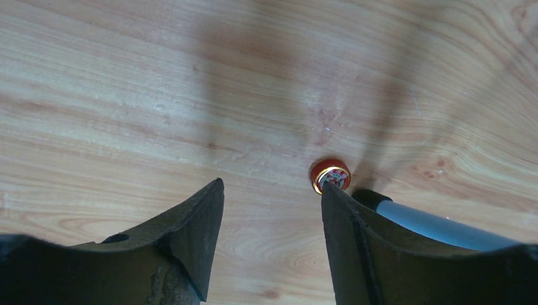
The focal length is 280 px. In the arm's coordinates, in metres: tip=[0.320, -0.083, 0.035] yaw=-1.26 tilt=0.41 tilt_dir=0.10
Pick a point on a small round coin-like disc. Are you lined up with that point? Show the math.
Small round coin-like disc: at (329, 171)
Going straight down, the gripper lands at: (267, 162)
Error right in the picture ~ 0.039 m
Error up in the picture ~ -0.004 m
Picture right, in the arm's axes = (cos(yaw), sin(yaw)) = (cos(-1.26), sin(-1.26)) = (0.306, -0.952)
Picture up, in the arm's axes = (-sin(yaw), cos(yaw)) = (0.952, 0.306)
Move = error right * picture right + error up * picture up = 0.039 * (0.306, -0.952) + (-0.004) * (0.952, 0.306) = (0.008, -0.038) m
Target = tip + move = (0.320, -0.083) + (0.008, -0.038) = (0.328, -0.121) m
Distance to move = sqrt(0.008**2 + (-0.038)**2) = 0.039 m
Lined up (within 0.02 m)? 0.039 >= 0.02, so no
